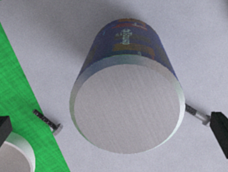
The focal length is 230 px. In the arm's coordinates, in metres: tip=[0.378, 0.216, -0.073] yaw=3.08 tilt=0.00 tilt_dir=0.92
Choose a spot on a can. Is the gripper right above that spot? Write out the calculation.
Can: pixel (127, 90)
Where the gripper would land: (113, 98)
Offset right in the image ≈ 0.009 m
Offset up in the image ≈ 0.005 m
Image right, in the arm's axes = (cos(yaw), sin(yaw)) = (cos(3.08), sin(3.08)) = (-0.998, 0.062)
Image up, in the arm's axes = (-sin(yaw), cos(yaw)) = (-0.062, -0.998)
Move = offset right × image right + offset up × image up = 0.009 × (-0.998, 0.062) + 0.005 × (-0.062, -0.998) = (-0.009, -0.004) m
New position = tip + move = (0.378, 0.216) + (-0.009, -0.004) = (0.369, 0.212) m
Length of the move = √((-0.009)² + (-0.004)²) = 0.010 m
Lined up (within 0.02 m)? 0.010 < 0.02, so yes
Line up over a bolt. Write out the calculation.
Bolt: pixel (198, 115)
Where the gripper would land: (113, 98)
Offset right in the image ≈ 0.088 m
Offset up in the image ≈ -0.087 m
Image right, in the arm's axes = (cos(yaw), sin(yaw)) = (cos(3.08), sin(3.08)) = (-0.998, 0.062)
Image up, in the arm's axes = (-sin(yaw), cos(yaw)) = (-0.062, -0.998)
Move = offset right × image right + offset up × image up = 0.088 × (-0.998, 0.062) + (-0.087) × (-0.062, -0.998) = (-0.082, 0.092) m
New position = tip + move = (0.378, 0.216) + (-0.082, 0.092) = (0.296, 0.308) m
Length of the move = √((-0.082)² + 0.092²) = 0.123 m
Lined up already (within 0.02 m)? 0.123 ≥ 0.02, so no
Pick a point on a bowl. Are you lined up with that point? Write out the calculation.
Bowl: pixel (9, 167)
Where the gripper would land: (113, 98)
Offset right in the image ≈ -0.147 m
Offset up in the image ≈ -0.161 m
Image right, in the arm's axes = (cos(yaw), sin(yaw)) = (cos(3.08), sin(3.08)) = (-0.998, 0.062)
Image up, in the arm's axes = (-sin(yaw), cos(yaw)) = (-0.062, -0.998)
Move = offset right × image right + offset up × image up = -0.147 × (-0.998, 0.062) + (-0.161) × (-0.062, -0.998) = (0.157, 0.152) m
New position = tip + move = (0.378, 0.216) + (0.157, 0.152) = (0.535, 0.368) m
Length of the move = √(0.157² + 0.152²) = 0.219 m
Lined up (within 0.02 m)? 0.219 ≥ 0.02, so no
